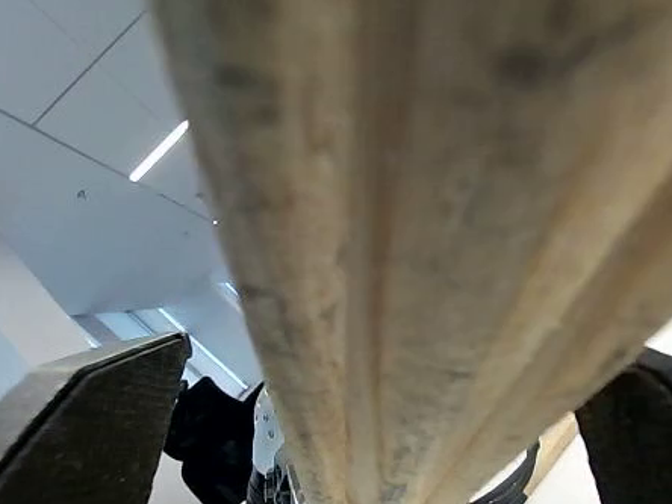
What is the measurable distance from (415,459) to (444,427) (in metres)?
0.011

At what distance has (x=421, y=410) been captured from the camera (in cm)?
7.9

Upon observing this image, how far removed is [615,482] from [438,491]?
3.7cm

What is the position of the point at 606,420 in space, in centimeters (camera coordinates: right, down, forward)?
(4.7, 2.9, 7.3)

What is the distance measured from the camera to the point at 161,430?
88mm

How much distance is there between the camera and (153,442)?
85 millimetres

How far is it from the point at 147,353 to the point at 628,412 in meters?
0.085

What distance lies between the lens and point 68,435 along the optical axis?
0.065m

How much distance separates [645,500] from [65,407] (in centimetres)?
8.7

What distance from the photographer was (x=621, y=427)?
70 mm

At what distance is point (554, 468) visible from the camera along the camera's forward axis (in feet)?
1.266

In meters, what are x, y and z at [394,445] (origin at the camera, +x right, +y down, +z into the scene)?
(0.011, 0.037, 0.084)

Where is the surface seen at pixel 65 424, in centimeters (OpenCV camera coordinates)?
(-3.8, 2.4, 6.5)

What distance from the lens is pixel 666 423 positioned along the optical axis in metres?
0.060

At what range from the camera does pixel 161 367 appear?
0.090m

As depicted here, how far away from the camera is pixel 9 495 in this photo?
5.5 centimetres
